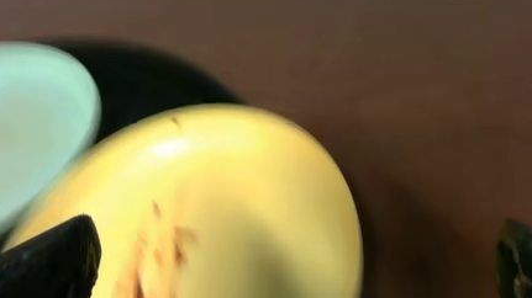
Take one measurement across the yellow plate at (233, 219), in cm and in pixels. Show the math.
Real size ≈ 18.1 cm
Opposite edges: (25, 217), (357, 217)
Size in pixels = 357 - 25 = 332 px
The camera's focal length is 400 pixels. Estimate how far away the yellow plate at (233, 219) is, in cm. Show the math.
Depth = focal length * real size / size in pixels = 400 * 18.1 / 332 = 21.8 cm
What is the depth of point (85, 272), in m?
0.091
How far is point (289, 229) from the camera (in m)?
0.214
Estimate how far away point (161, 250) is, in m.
0.212
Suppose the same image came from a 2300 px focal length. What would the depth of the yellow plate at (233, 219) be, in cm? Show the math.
Depth = focal length * real size / size in pixels = 2300 * 18.1 / 332 = 125.4 cm
